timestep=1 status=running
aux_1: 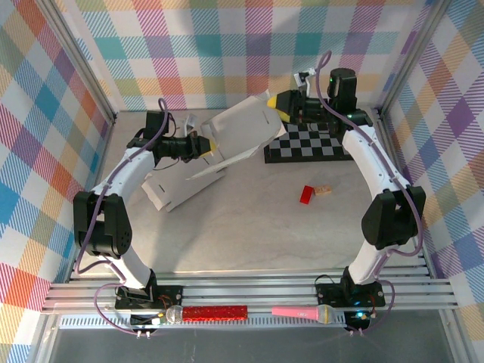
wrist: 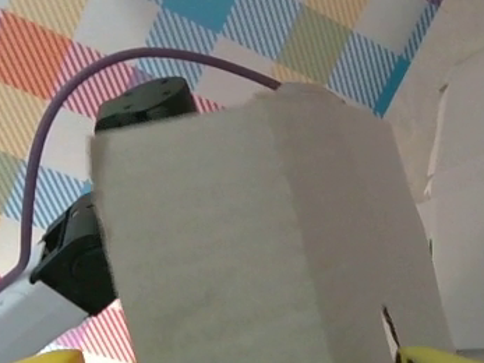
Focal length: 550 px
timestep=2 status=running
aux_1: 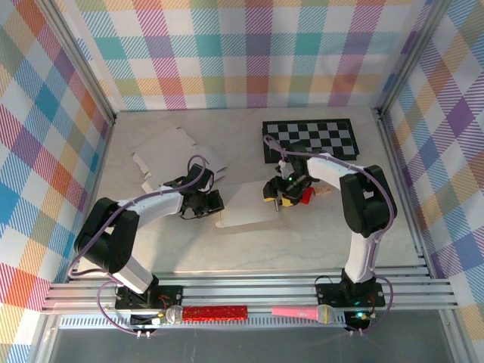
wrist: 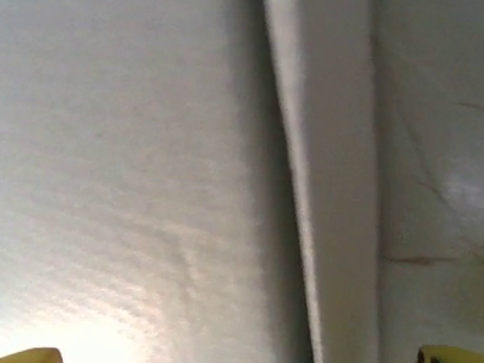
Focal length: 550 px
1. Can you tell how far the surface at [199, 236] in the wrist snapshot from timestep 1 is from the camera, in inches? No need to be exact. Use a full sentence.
The distance between the lens and the surface at [199, 236] in the wrist snapshot from timestep 1 is 3 inches.
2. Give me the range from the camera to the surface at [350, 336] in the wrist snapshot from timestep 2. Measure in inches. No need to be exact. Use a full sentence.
From where the picture was taken, the surface at [350, 336] in the wrist snapshot from timestep 2 is about 4 inches away.
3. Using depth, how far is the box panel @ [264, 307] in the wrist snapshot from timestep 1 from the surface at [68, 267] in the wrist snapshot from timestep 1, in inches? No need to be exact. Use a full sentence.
As the crow flies, the box panel @ [264, 307] in the wrist snapshot from timestep 1 to the surface at [68, 267] in the wrist snapshot from timestep 1 is 13 inches.
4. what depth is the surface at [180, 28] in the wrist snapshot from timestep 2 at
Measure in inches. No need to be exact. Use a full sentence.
The surface at [180, 28] in the wrist snapshot from timestep 2 sits 4 inches from the camera.
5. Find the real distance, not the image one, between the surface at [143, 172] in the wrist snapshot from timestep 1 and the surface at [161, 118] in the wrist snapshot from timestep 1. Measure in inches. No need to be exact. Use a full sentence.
A string stretched from the surface at [143, 172] in the wrist snapshot from timestep 1 to the surface at [161, 118] in the wrist snapshot from timestep 1 would measure 11 inches.
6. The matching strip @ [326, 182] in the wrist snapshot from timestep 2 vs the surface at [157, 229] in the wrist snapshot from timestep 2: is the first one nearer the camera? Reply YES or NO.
YES
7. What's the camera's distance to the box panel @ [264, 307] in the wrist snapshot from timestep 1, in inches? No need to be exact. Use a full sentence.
The depth of the box panel @ [264, 307] in the wrist snapshot from timestep 1 is 3 inches.
